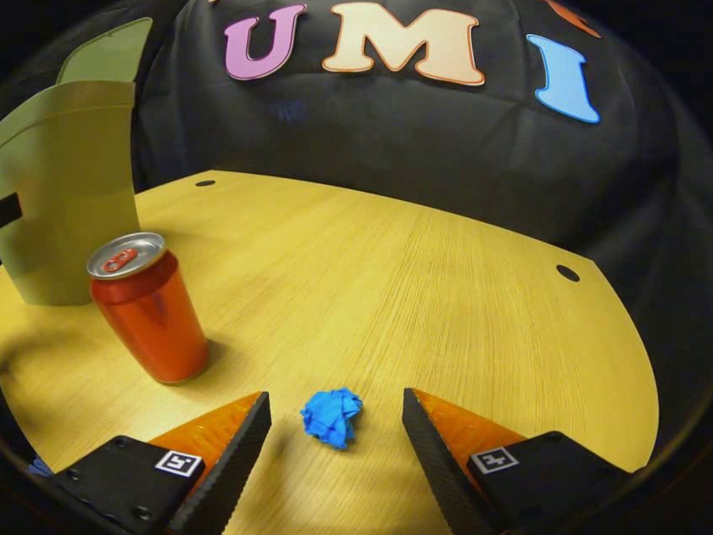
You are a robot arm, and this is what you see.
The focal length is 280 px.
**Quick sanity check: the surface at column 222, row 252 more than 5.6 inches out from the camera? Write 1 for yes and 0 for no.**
1

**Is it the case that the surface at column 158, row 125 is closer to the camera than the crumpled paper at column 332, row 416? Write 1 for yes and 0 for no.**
0

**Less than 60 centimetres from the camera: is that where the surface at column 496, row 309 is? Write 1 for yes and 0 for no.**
1

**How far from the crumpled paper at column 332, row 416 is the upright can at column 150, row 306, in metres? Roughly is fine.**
0.13 metres.

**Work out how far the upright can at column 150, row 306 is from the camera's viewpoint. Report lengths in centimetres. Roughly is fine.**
12 centimetres.

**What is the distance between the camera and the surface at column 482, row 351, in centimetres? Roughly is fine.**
22 centimetres.

